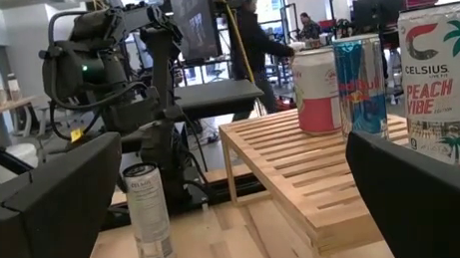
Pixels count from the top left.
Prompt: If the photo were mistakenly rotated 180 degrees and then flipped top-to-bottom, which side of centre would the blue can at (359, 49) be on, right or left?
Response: Left

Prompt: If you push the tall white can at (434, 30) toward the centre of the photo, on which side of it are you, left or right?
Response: Right

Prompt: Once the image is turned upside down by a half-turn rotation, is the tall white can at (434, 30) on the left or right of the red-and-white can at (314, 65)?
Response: Left

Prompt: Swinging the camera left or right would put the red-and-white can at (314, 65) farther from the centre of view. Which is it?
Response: Left

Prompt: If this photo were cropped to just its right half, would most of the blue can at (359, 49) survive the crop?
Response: Yes

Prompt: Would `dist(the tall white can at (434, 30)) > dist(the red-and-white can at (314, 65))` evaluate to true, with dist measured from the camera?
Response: No

